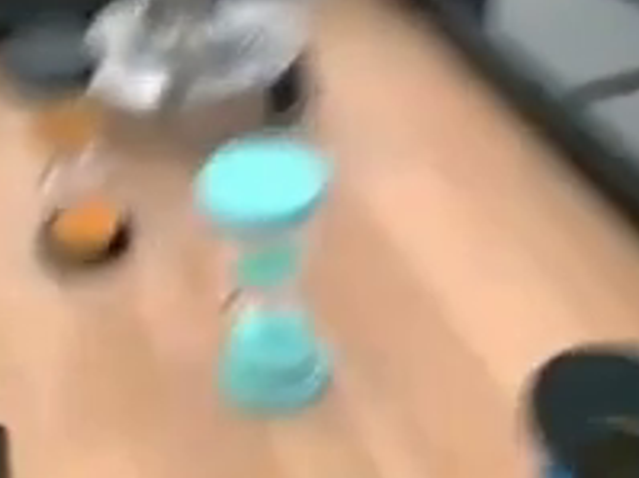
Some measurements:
Operator: Ranking the point at (x=560, y=328) and the point at (x=589, y=75) by distance from the camera, which comes out farther? Format: JSON
Robot: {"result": "point at (x=589, y=75)"}
Operator: As seen in the photo, which lies farther from the camera: the point at (x=515, y=33) or the point at (x=65, y=370)? Format: JSON
Robot: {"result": "point at (x=515, y=33)"}
Operator: Can you measure the point at (x=290, y=399) to the point at (x=65, y=370) (meters)? A rough figure will do. Format: JSON
Robot: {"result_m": 0.10}
